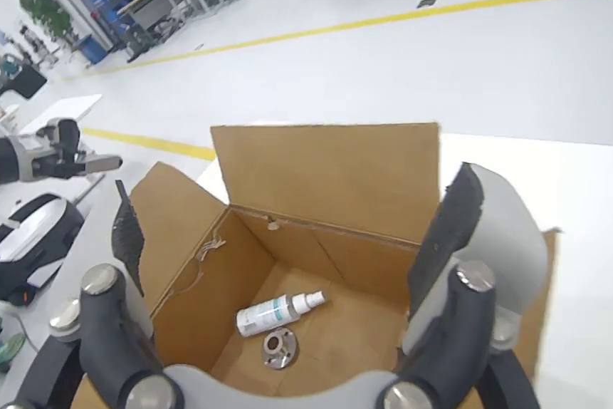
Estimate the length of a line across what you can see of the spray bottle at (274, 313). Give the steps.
Real size ≈ 13.7 cm
Edge pixels: (236, 326), (324, 296)
Apparent size = √((324 - 236)² + (326 - 296)²) = 93 px
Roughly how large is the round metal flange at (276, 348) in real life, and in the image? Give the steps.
Real size ≈ 4.9 cm
Edge pixels: (262, 348), (297, 348)
Apparent size = 297 - 262 = 35 px
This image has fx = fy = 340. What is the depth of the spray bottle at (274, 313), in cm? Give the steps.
Depth = focal length × real size / apparent size = 340 × 13.7 / 93 = 50.1 cm
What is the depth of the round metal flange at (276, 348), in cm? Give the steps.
Depth = focal length × real size / apparent size = 340 × 4.9 / 35 = 47.6 cm
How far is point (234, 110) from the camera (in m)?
2.41
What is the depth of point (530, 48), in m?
1.56
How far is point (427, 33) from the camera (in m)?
2.05
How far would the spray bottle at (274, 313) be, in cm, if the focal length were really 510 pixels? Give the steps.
Depth = focal length × real size / apparent size = 510 × 13.7 / 93 = 75.1 cm
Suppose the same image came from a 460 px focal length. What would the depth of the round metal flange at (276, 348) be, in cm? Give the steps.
Depth = focal length × real size / apparent size = 460 × 4.9 / 35 = 64.4 cm
